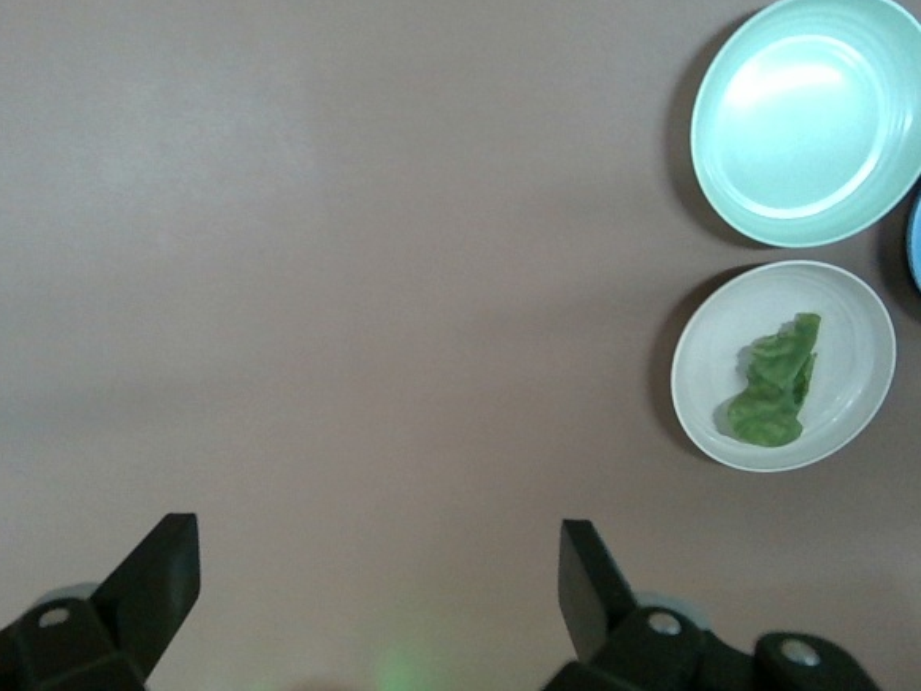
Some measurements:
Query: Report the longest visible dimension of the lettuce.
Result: The overall length of the lettuce works out to 0.107 m.
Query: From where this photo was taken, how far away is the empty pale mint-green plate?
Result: Measured from the camera, the empty pale mint-green plate is 0.501 m away.
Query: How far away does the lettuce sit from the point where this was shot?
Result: From the viewpoint of this photo, the lettuce is 0.530 m away.
